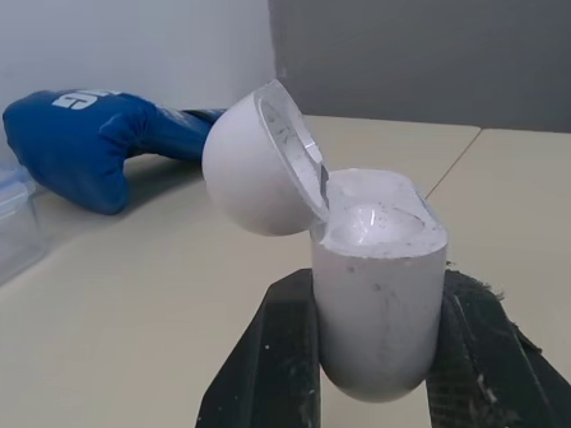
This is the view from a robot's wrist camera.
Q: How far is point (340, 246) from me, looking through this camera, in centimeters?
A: It's about 7.0 cm away.
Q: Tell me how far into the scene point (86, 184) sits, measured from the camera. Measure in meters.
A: It's roughly 0.508 m from the lens.
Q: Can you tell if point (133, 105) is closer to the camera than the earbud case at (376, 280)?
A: no
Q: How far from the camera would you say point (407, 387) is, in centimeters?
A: Somewhere near 7.5 cm.
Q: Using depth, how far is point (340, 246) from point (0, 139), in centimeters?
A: About 59.5 cm apart.
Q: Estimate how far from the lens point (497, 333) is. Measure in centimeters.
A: That's 6.6 cm.
